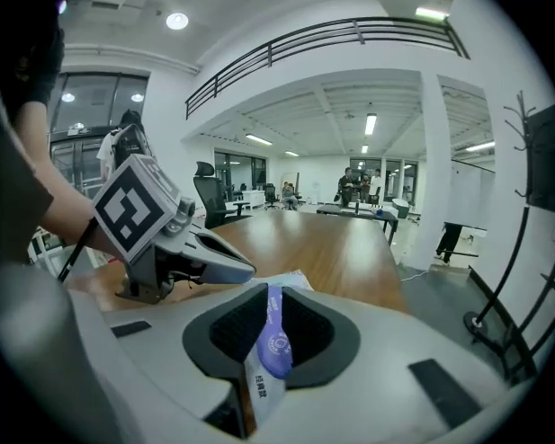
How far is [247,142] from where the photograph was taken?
16.446ft

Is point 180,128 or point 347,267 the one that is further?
point 180,128

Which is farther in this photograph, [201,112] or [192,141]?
[192,141]

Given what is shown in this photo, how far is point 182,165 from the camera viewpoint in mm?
3596

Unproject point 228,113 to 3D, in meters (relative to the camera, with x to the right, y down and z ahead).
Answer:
(-1.002, -2.229, 2.270)

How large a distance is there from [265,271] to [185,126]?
473.3 centimetres

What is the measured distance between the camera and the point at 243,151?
537.4 cm

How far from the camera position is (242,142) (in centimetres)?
506.1

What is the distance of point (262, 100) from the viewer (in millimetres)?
1866

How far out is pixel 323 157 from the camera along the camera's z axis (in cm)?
550.2

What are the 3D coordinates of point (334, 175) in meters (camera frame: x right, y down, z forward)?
(2.499, -2.044, 5.569)

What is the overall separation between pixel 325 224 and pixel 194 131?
4.194 metres

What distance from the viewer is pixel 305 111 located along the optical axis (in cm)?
259.3

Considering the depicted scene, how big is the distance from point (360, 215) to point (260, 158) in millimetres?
5422

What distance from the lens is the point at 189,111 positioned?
3.006 metres

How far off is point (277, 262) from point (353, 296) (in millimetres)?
169

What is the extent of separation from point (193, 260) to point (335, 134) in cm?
478.3

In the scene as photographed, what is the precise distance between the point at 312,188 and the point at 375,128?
3561 millimetres

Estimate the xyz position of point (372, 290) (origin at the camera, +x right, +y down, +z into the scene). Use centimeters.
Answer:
(16.2, 11.8, 19.0)

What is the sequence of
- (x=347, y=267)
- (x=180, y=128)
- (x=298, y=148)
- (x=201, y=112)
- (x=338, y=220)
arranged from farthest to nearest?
(x=298, y=148) → (x=180, y=128) → (x=201, y=112) → (x=338, y=220) → (x=347, y=267)

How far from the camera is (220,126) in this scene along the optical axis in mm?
3340

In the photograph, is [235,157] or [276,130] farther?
[235,157]

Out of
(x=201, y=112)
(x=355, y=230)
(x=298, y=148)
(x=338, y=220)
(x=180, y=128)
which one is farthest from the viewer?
(x=298, y=148)
